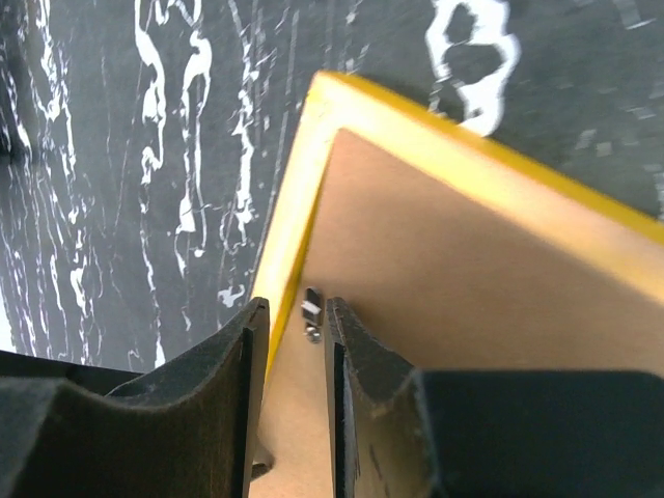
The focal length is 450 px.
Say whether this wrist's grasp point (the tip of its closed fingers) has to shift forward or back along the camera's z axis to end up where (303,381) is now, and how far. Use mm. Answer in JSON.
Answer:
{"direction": "forward", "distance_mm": 28}

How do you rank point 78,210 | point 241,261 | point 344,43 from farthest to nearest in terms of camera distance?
point 78,210
point 241,261
point 344,43

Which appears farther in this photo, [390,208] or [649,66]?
[390,208]

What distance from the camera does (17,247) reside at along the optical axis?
453 millimetres

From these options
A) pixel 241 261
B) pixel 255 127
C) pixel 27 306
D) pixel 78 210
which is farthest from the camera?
pixel 27 306

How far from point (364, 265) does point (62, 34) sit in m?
0.27

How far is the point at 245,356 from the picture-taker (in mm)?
106

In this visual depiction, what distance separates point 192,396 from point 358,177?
8.5 cm

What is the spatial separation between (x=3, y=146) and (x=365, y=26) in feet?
1.37

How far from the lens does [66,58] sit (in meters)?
0.29

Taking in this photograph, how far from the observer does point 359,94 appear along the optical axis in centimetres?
12.5

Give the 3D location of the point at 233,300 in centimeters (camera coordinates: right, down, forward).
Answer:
(-4.8, 2.5, 21.9)

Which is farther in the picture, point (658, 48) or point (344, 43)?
point (344, 43)

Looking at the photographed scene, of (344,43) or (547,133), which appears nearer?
(547,133)

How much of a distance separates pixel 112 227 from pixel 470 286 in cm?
25.2

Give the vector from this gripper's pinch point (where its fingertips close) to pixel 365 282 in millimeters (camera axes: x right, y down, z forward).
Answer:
(23, -8, -4)

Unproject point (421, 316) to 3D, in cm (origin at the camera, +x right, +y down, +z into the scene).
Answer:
(2.7, 2.0, 13.4)

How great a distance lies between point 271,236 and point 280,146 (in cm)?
3.9

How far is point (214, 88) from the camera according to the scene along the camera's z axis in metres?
0.20

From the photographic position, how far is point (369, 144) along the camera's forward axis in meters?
0.13

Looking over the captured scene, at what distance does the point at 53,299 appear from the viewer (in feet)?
1.33

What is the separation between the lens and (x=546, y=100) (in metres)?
0.11

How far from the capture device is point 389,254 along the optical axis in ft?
0.44

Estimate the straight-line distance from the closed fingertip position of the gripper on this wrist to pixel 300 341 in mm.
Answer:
29

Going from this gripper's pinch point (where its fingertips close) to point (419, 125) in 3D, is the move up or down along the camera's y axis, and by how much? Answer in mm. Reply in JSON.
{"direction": "up", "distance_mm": 51}

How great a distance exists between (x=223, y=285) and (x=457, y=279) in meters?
0.13

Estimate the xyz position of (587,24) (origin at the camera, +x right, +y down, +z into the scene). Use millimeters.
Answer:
(59, -52, 106)
